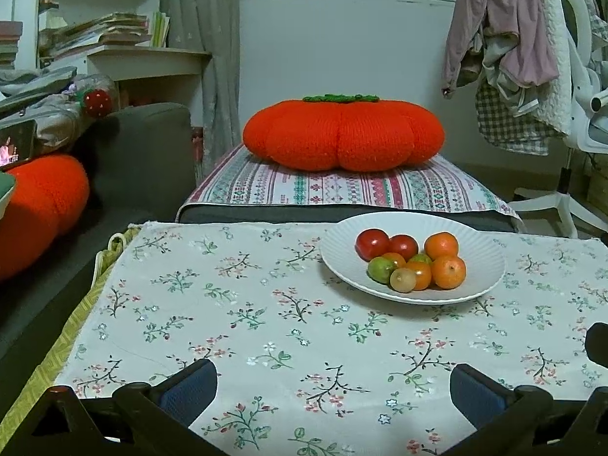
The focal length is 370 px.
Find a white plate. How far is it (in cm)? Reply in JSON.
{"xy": [482, 250], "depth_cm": 41.1}
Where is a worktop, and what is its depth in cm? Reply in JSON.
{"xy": [247, 318], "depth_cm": 34.9}
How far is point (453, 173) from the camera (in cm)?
60.7
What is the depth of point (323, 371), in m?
0.293
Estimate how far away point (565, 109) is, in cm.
90.8
